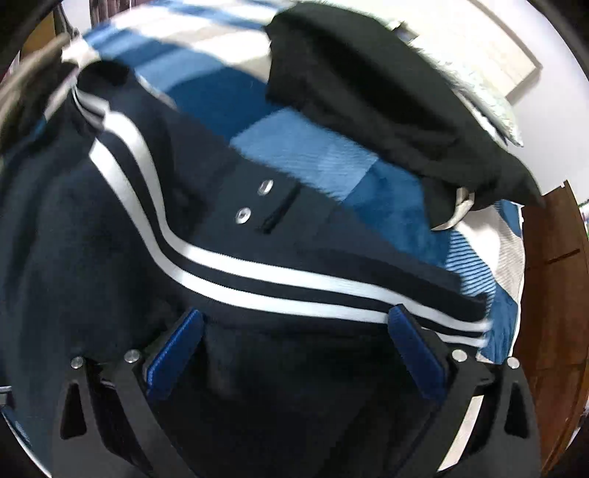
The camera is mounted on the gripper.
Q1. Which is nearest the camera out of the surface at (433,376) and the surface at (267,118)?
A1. The surface at (433,376).

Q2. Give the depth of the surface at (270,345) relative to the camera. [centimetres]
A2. 12.2 cm.

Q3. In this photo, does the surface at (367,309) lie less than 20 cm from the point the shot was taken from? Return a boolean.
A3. True

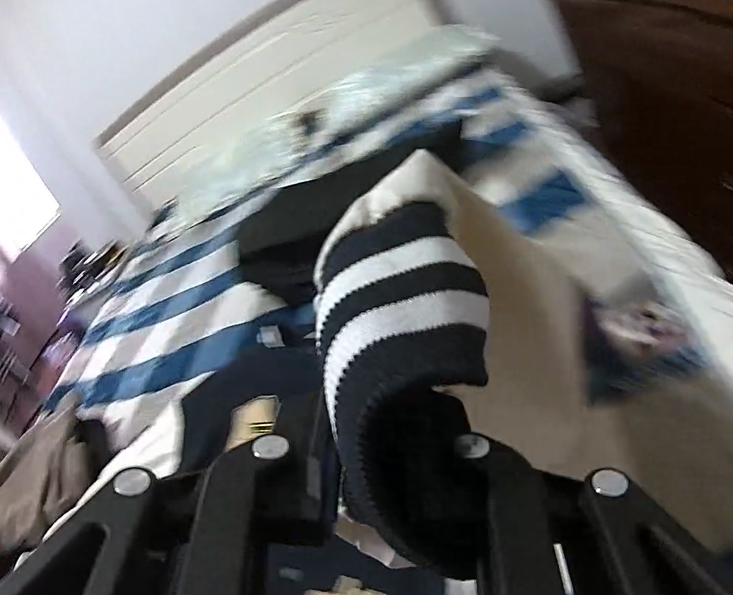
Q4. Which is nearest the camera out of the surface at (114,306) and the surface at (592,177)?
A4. The surface at (592,177).

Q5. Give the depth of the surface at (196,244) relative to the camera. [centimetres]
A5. 157.3 cm.

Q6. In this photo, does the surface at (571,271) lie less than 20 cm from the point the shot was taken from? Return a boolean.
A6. False

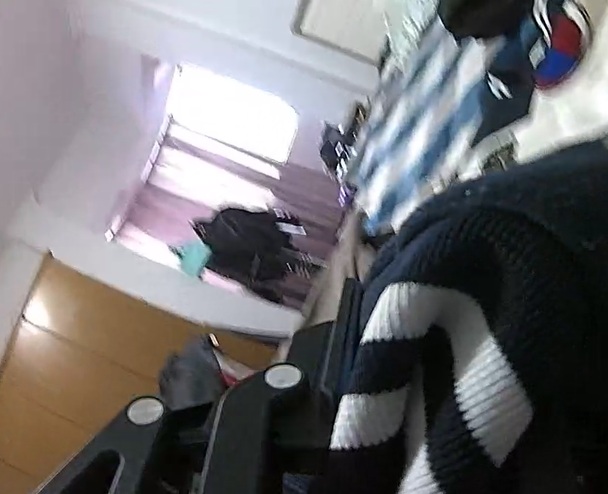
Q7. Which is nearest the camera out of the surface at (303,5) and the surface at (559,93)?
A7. The surface at (559,93).

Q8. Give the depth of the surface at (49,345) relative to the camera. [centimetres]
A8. 231.8 cm.

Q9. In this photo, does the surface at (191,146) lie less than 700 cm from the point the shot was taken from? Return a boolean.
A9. True

